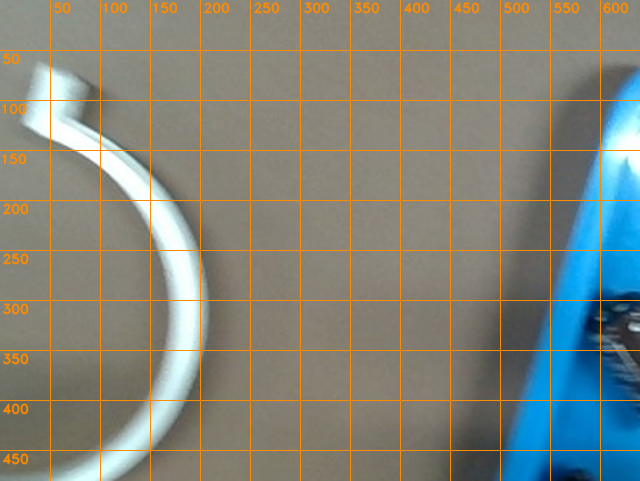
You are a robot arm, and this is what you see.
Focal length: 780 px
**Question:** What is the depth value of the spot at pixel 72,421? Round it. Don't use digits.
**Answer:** Thirty-four centimetres.

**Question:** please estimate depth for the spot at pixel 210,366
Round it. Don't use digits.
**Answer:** Thirty-four centimetres.

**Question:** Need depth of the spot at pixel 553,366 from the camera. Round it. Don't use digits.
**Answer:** Thirty-one centimetres.

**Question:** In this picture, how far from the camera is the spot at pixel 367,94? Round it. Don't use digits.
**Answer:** Thirty-three centimetres.

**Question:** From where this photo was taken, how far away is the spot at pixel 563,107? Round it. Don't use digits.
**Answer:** Thirty-four centimetres.

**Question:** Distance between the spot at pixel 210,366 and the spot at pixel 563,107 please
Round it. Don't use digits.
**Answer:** Nineteen centimetres.

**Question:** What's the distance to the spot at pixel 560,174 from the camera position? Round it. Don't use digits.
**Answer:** Thirty-four centimetres.

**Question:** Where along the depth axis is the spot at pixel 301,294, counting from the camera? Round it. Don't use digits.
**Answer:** Thirty-four centimetres.

